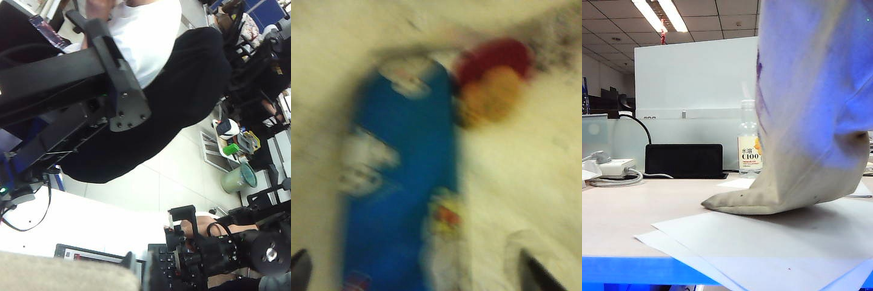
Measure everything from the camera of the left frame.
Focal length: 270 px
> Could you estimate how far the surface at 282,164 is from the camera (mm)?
The surface at 282,164 sits about 2696 millimetres away.
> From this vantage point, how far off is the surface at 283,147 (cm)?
I'd say 279.1 centimetres.
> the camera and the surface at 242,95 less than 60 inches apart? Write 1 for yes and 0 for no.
0
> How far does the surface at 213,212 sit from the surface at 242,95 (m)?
Approximately 1.557 metres.
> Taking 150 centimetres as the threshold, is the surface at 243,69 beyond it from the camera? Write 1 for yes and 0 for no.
1
